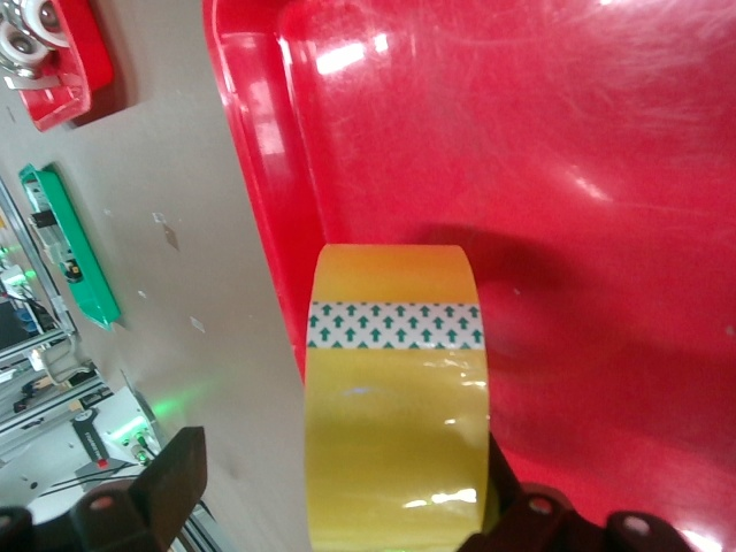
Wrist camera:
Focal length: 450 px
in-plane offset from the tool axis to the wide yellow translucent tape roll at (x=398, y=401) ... Right by 1.8 cm, up by 3.2 cm
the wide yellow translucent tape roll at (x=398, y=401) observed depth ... 11.8 cm
